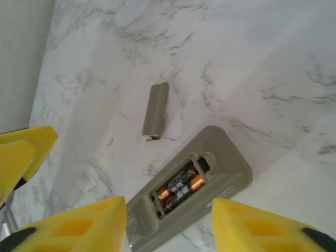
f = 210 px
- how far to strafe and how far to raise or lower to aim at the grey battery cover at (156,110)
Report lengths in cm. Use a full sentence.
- Aligning the claw with the grey battery cover at (156,110) in the gripper's own frame takes 1.3cm left and 0.3cm up.
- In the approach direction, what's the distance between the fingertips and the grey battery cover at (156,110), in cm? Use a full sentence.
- Along the tool axis, the grey battery cover at (156,110) sits beyond the tool tip by 12.1cm.
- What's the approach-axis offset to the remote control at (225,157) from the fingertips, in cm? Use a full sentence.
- Measured along the approach axis, the fingertips are short of the remote control at (225,157) by 4.2cm.
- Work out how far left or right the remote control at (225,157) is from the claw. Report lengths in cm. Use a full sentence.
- The horizontal offset in the image from the tool tip to the remote control at (225,157) is 3.6cm right.
